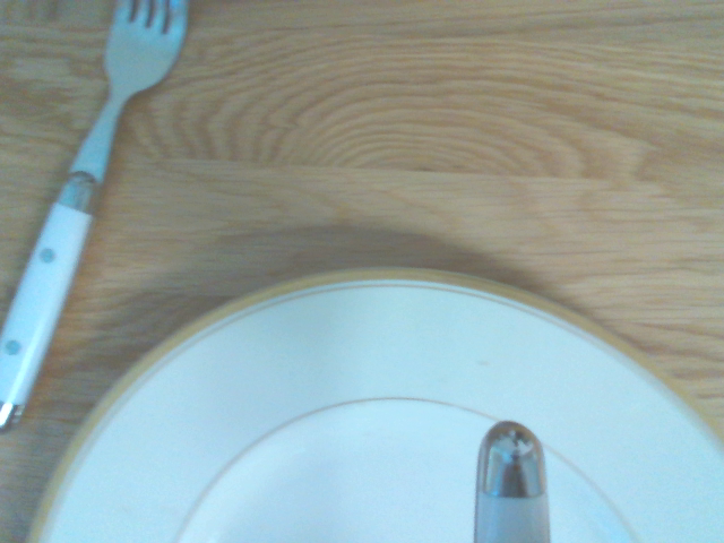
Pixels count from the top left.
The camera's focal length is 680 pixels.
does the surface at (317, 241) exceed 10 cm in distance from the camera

Yes.

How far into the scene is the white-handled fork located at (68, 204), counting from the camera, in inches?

About 9.7 in.

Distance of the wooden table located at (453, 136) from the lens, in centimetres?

About 25.3 cm.

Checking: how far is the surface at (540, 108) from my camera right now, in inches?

About 9.9 in.

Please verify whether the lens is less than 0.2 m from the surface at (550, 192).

No.

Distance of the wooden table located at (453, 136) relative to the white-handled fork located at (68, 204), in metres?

About 0.141 m.

